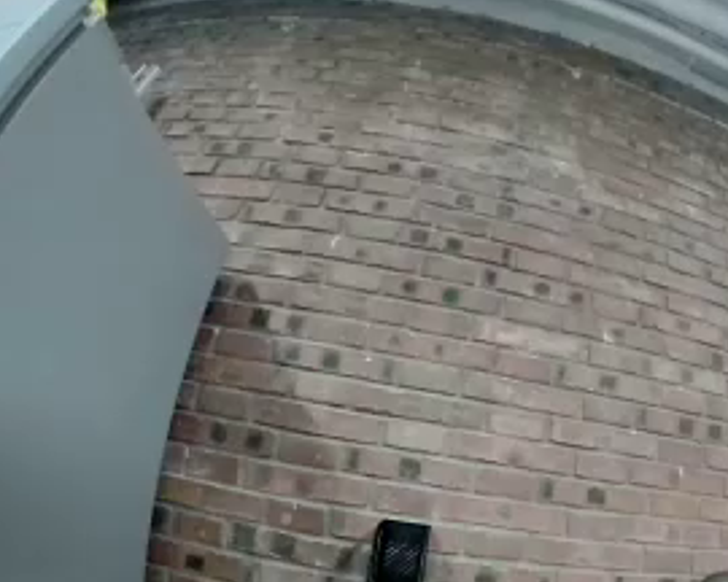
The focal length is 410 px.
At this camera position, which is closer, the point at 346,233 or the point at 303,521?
the point at 303,521

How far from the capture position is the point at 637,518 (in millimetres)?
562

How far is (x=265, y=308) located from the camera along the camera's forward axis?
876mm

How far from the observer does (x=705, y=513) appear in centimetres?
53.2

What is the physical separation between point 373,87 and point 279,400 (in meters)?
0.84

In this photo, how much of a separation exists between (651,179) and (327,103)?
2.808ft

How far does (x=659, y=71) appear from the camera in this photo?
1156 mm

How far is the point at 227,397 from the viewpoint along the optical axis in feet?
2.64

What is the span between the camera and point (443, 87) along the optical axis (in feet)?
3.69

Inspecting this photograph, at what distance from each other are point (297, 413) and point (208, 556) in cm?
31.2

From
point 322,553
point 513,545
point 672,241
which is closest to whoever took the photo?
point 513,545

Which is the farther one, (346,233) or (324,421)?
(346,233)

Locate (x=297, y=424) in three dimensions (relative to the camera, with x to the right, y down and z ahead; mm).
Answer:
(-130, 236, 758)

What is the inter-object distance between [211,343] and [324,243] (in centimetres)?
30.0

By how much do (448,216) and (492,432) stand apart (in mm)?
480

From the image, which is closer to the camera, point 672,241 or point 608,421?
point 608,421

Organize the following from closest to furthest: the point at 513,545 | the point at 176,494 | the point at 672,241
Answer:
the point at 513,545 → the point at 176,494 → the point at 672,241

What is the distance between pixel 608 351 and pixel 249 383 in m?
0.72

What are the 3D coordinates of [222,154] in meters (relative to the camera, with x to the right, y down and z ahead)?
(-0.353, -0.337, 1.093)

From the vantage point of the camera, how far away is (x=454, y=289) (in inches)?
32.89

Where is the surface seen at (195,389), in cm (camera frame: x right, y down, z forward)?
(-33.5, 17.3, 82.3)

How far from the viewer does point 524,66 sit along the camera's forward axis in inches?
45.61

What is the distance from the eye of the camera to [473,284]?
83.6 cm
